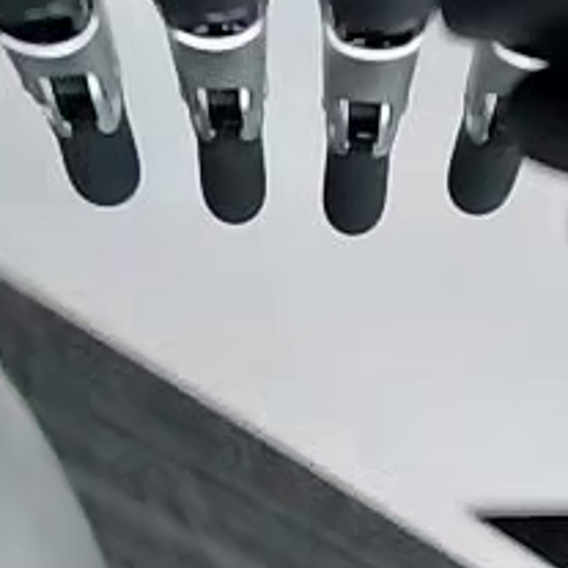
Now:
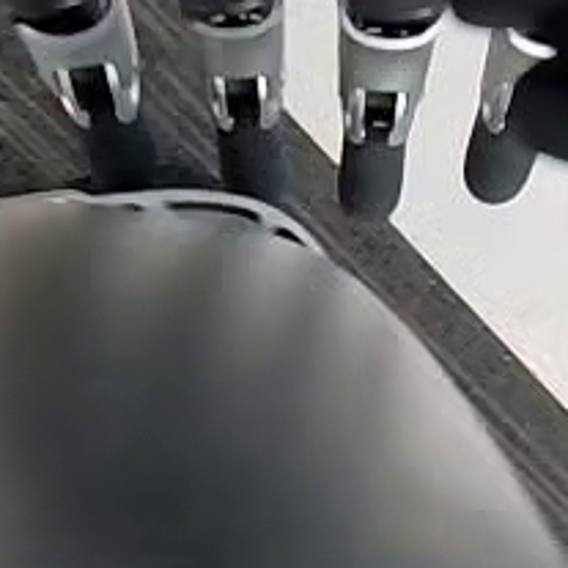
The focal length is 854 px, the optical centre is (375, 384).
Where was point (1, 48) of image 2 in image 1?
out of view
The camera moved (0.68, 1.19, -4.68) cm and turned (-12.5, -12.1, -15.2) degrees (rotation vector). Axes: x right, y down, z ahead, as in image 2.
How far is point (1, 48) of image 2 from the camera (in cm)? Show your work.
In image 1: out of view, so can't triangulate
Depth ≈ 61.5 cm
